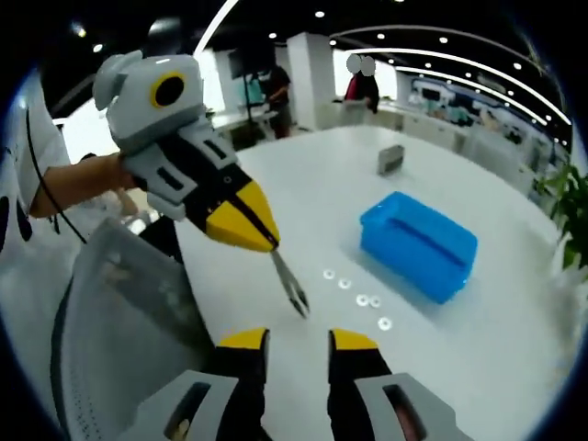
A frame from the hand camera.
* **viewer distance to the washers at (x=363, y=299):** 22.7 cm
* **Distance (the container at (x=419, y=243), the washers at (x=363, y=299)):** 14.8 cm
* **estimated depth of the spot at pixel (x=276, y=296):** 24.3 cm
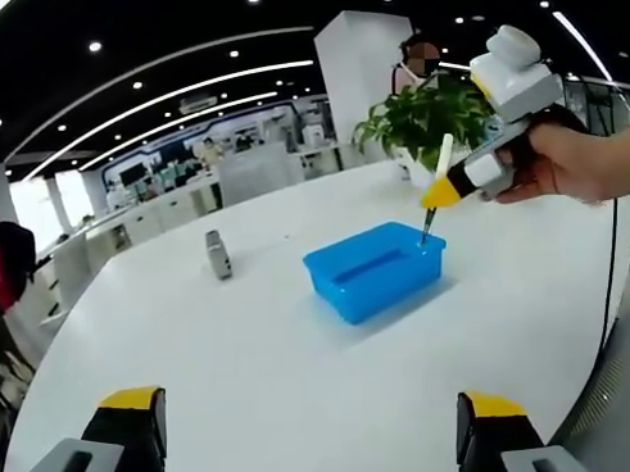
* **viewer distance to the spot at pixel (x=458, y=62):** 396.1 cm
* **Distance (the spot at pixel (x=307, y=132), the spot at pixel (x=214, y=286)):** 338.5 cm
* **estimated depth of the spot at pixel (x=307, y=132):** 350.8 cm
